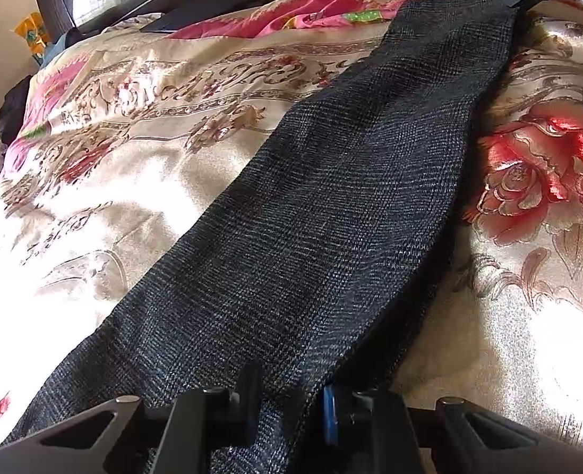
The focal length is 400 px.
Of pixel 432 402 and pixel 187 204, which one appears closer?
pixel 432 402

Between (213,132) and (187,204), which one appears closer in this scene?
(187,204)

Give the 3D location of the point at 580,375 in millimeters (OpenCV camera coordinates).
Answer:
(93, 41, 96)

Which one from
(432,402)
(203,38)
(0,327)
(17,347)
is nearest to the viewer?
(432,402)

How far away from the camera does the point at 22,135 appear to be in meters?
0.790

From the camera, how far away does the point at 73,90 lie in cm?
71.2

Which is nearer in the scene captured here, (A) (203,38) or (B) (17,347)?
(B) (17,347)

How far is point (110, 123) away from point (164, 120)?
21.0 centimetres

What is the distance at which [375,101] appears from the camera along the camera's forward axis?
0.905 feet

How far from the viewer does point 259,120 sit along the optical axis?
1.182 feet

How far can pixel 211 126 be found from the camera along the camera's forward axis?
0.398 meters

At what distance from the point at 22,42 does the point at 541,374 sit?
2.318m

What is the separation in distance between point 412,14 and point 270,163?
0.259m

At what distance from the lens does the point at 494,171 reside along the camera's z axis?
185 mm

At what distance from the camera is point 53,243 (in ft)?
1.410

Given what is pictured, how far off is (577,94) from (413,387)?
0.593 feet

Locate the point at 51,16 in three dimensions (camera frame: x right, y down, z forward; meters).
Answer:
(-0.880, -0.852, 1.113)

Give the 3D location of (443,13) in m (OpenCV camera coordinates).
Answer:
(0.152, -0.230, 0.335)

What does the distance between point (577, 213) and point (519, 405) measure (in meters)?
0.080

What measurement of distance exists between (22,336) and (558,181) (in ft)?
1.366

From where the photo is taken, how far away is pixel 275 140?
0.274 metres

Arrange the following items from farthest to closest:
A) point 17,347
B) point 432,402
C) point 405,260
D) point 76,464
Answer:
point 17,347
point 405,260
point 432,402
point 76,464

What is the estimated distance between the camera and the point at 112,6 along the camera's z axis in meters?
0.985
